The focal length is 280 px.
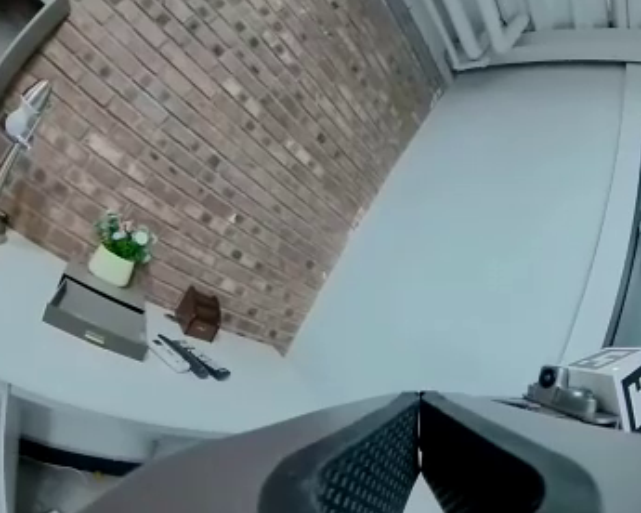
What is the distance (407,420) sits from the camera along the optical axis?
9.0 centimetres

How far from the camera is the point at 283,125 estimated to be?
110.5cm

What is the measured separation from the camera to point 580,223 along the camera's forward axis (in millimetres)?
675

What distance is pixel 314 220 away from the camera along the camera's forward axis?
1.292 m

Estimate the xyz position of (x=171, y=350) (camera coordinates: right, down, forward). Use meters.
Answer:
(-0.403, 0.239, 0.740)

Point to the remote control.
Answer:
(197, 357)

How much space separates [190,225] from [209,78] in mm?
501

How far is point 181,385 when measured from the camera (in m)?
0.614

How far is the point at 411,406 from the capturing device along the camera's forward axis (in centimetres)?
9.1

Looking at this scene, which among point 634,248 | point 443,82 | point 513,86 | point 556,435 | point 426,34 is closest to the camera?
point 556,435

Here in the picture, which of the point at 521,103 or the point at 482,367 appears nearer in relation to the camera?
the point at 482,367

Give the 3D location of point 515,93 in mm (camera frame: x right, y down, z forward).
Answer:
(1009, -945, 1162)

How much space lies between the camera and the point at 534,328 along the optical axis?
0.662 m

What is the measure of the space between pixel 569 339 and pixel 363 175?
116.0 centimetres

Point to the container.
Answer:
[95, 313]

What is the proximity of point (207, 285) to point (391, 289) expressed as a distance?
28.00 inches

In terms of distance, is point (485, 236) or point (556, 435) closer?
point (556, 435)

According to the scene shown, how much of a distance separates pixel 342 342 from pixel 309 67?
116.0cm

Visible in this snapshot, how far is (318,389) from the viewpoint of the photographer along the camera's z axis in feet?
3.699
